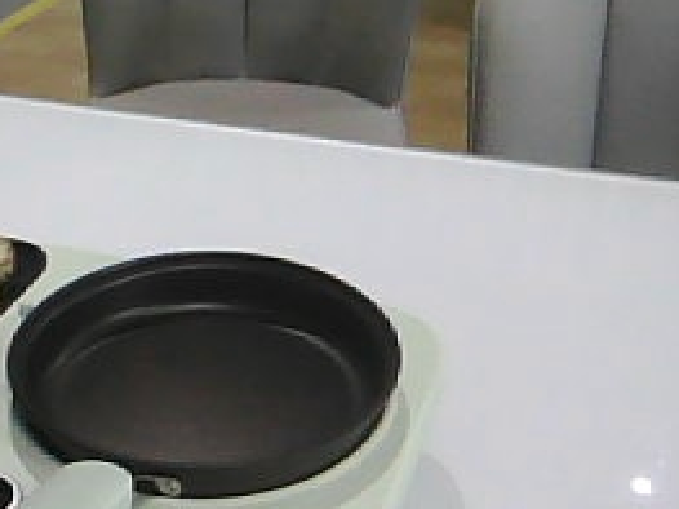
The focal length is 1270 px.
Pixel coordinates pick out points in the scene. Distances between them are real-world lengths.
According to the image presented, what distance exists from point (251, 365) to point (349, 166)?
0.343 meters

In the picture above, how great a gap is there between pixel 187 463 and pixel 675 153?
3.065ft

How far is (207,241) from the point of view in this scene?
774mm

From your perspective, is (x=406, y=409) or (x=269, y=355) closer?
(x=406, y=409)

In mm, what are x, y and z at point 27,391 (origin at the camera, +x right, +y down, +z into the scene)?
(-124, 55, 497)

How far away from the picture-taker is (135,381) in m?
0.539

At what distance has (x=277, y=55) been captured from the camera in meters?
1.830

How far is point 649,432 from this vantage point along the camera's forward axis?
62.2 centimetres

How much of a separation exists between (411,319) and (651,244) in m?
0.258

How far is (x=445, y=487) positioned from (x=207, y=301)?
0.137 m

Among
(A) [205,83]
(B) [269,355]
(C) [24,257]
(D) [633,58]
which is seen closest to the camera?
(B) [269,355]

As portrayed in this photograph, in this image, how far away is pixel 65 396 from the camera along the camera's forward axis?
0.523 metres

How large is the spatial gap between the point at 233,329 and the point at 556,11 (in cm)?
77.0

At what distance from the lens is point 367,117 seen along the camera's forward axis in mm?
1732

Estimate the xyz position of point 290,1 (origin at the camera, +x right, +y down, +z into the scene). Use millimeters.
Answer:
(-69, -354, 1787)

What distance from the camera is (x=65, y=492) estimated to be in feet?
1.355

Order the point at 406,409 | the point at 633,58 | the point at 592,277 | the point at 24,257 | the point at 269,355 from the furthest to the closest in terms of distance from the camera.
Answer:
the point at 633,58
the point at 592,277
the point at 24,257
the point at 269,355
the point at 406,409

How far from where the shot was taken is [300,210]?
0.815 meters

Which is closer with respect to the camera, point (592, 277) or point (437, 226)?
point (592, 277)

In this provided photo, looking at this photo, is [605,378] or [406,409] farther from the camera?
[605,378]

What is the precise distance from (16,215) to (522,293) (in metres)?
0.320

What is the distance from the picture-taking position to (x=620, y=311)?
72.1 centimetres

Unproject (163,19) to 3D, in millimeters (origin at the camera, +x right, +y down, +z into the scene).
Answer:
(-247, -331, 1780)
